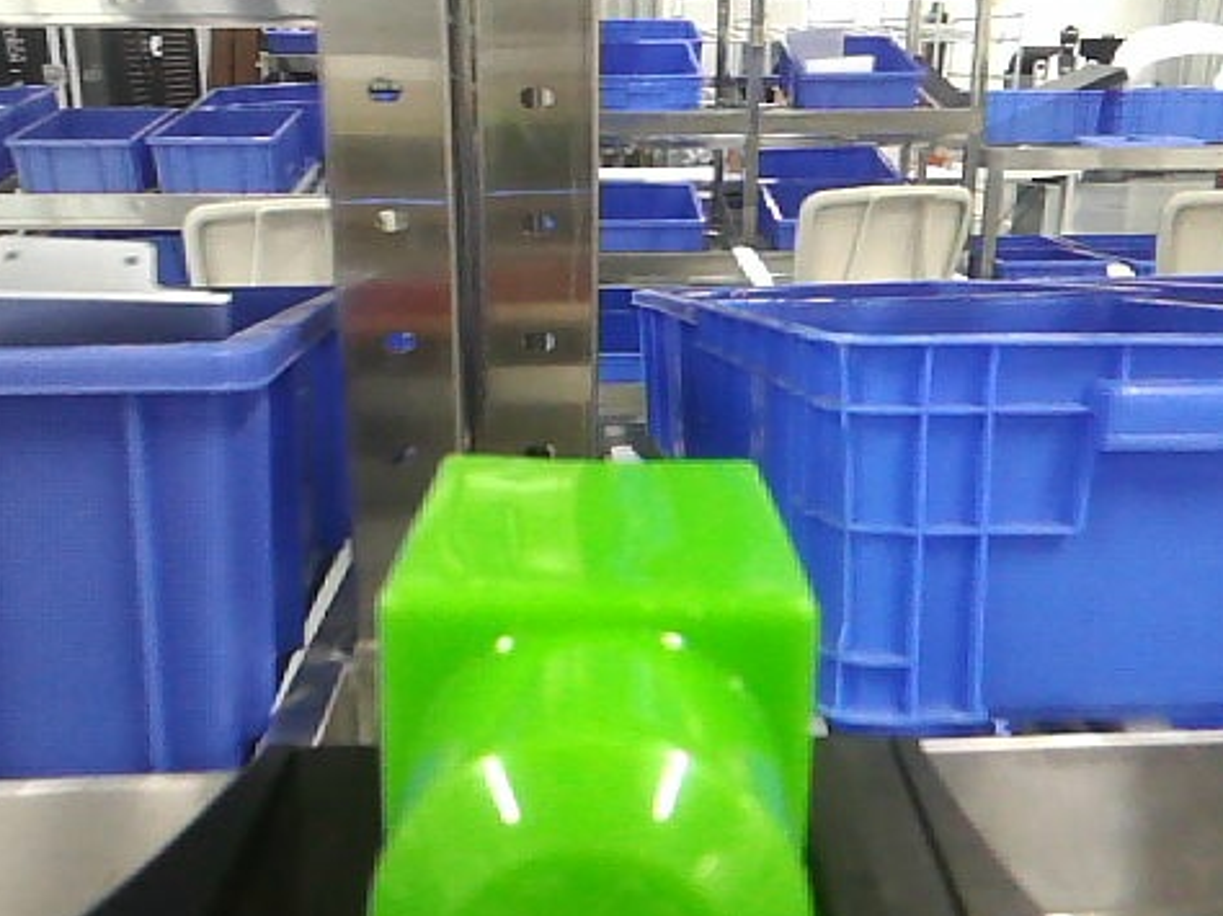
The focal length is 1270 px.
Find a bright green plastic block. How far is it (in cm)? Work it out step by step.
Location: (592, 646)
Edges: (384, 796), (810, 800)
Span in the image = √((810 − 384)² + (800 − 796)²) = 426 px
Real span ≈ 2.9 cm
Distance from the camera = focal length × real span ÷ span in the image = 1270 × 2.9 ÷ 426 = 8.6 cm
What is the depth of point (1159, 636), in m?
0.521
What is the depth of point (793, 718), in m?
0.088
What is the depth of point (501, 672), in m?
0.085
